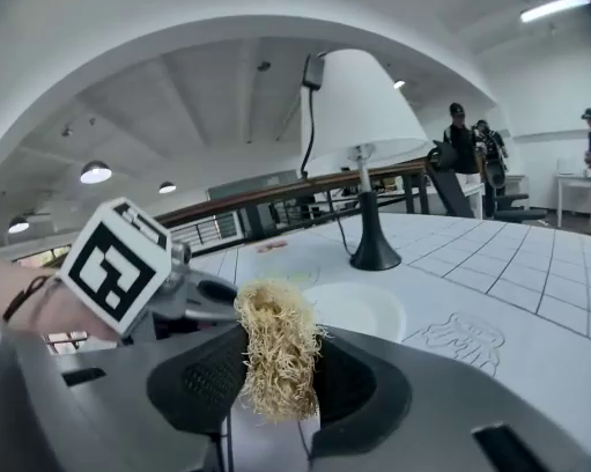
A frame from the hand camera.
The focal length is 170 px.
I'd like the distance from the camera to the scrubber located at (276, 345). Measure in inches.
3in
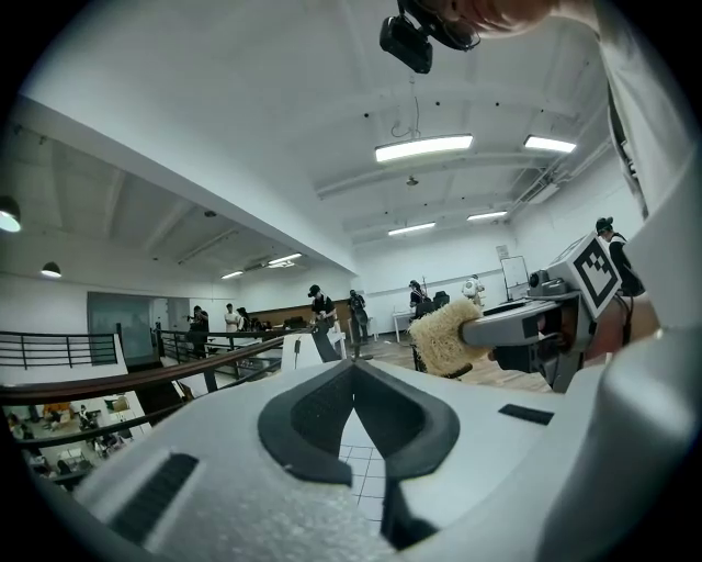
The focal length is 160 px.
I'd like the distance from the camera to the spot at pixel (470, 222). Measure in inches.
182in
